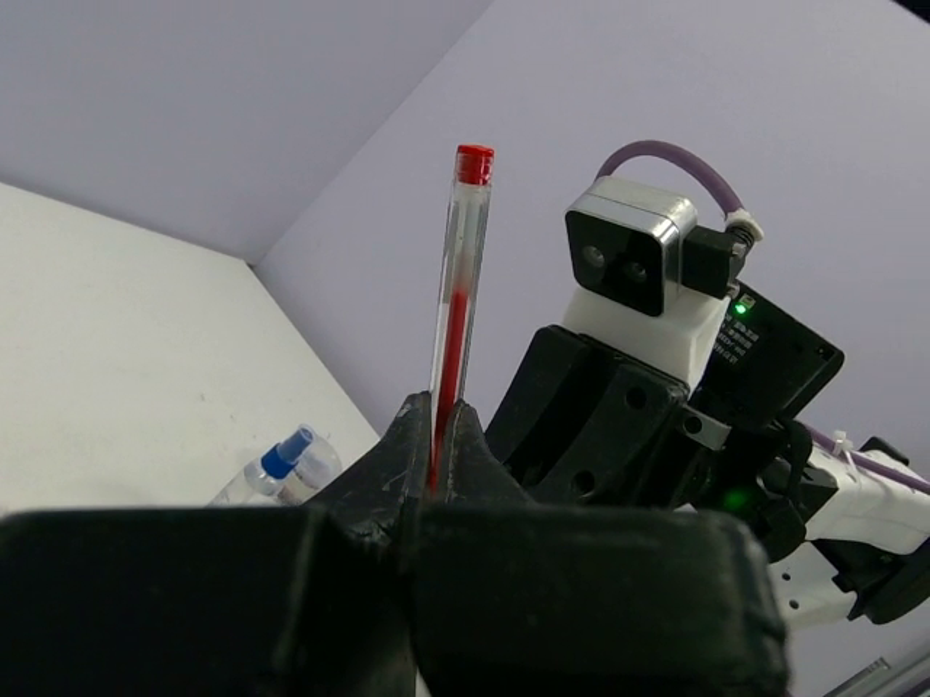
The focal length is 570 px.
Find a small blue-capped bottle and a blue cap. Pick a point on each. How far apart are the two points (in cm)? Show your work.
Small blue-capped bottle: at (256, 485), depth ≈ 41.0 cm
Blue cap: at (279, 461), depth ≈ 40.9 cm
Offset in the image plane ≈ 2.5 cm
Depth offset = 41.0 - 40.9 = 0.1 cm
Distance = sqrt(offset in the image plane^2 + depth offset^2) = sqrt(2.5^2 + 0.1^2) = 2.5 cm
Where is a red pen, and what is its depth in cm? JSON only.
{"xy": [467, 224], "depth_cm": 12.5}
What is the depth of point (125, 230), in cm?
70.0
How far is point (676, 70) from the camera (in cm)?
76.4
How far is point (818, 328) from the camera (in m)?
0.683
